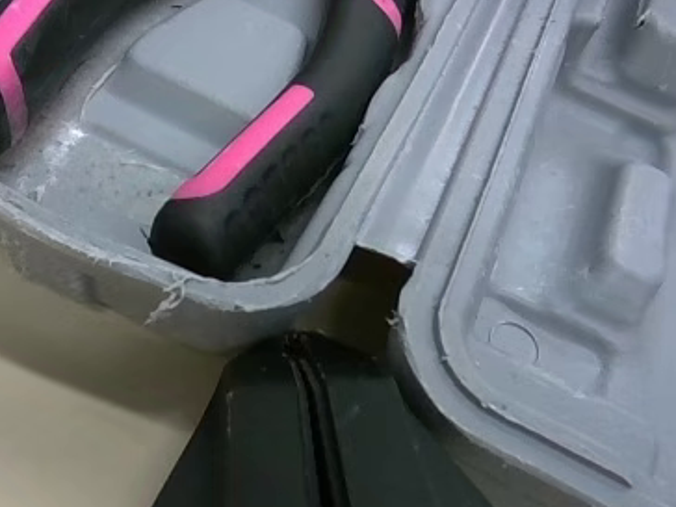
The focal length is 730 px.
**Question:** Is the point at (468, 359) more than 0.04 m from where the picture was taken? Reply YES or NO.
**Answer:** YES.

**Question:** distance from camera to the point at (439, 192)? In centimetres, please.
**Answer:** 9.8 cm from the camera.

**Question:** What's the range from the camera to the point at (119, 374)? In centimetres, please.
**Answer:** Estimated at 9.3 cm.

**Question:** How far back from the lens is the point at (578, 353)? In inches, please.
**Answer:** 4.2 in or so.

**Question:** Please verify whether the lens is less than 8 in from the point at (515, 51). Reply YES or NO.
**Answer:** YES.

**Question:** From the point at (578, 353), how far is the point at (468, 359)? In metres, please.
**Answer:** About 0.031 m.

